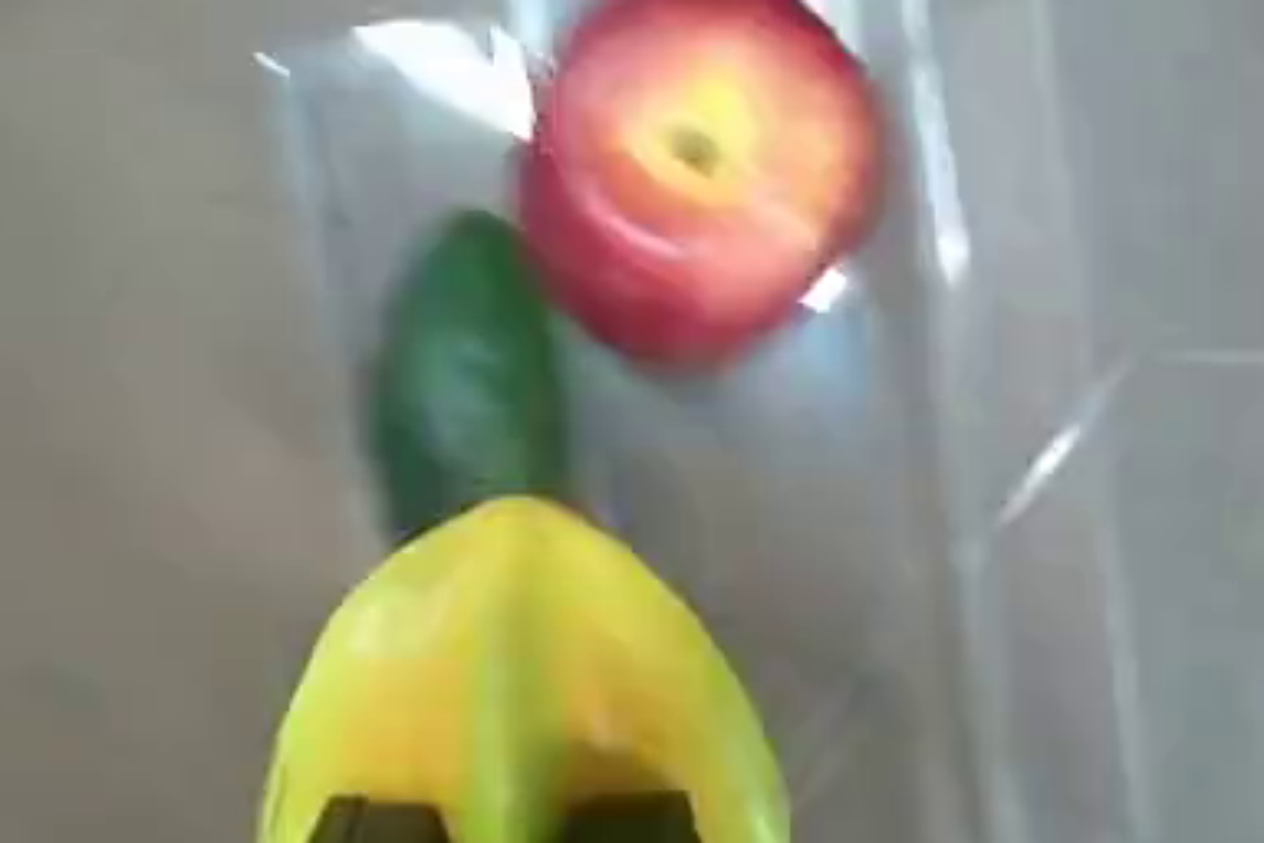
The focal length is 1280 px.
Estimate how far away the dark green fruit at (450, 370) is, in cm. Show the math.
Real size ≈ 5.2 cm
Edges: (366, 392), (558, 344)
Apparent size = √((558 - 366)² + (392 - 344)²) = 198 px
Distance from the camera = focal length · real size / apparent size = 1280 · 5.2 / 198 = 33.6 cm
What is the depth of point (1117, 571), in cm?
40.2
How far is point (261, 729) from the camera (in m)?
0.43
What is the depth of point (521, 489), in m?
0.34
